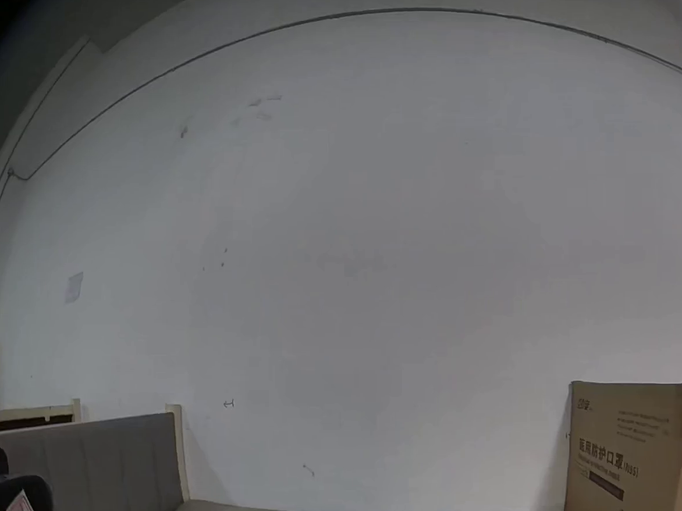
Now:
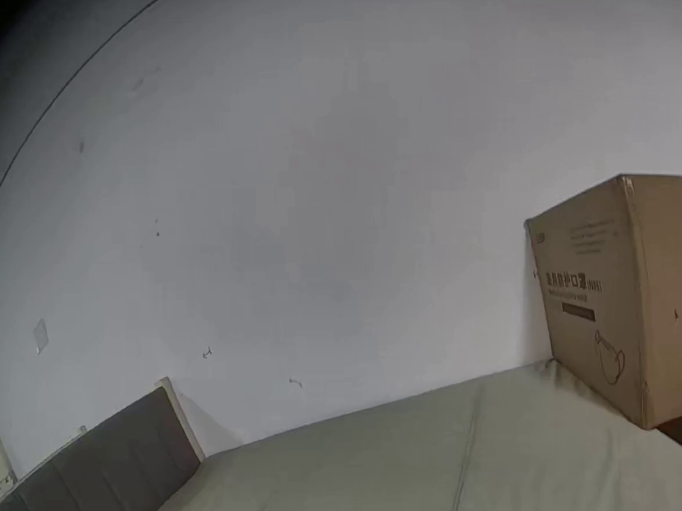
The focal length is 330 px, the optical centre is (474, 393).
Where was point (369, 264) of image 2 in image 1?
[418, 384]
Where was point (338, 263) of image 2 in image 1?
[388, 371]
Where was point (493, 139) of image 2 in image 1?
[562, 297]
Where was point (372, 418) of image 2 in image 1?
out of view
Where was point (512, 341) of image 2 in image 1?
[529, 493]
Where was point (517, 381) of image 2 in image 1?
out of view
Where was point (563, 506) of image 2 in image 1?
out of view
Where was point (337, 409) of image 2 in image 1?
[341, 509]
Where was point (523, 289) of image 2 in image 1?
[553, 447]
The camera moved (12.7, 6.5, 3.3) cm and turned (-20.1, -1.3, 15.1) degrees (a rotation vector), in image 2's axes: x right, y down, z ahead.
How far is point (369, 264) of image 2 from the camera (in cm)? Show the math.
Match in image 1: (418, 384)
Lens distortion: too large to triangulate
Depth: about 99.3 cm
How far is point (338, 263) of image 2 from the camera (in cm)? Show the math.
Match in image 1: (388, 371)
Lens distortion: too large to triangulate
Depth: about 97.4 cm
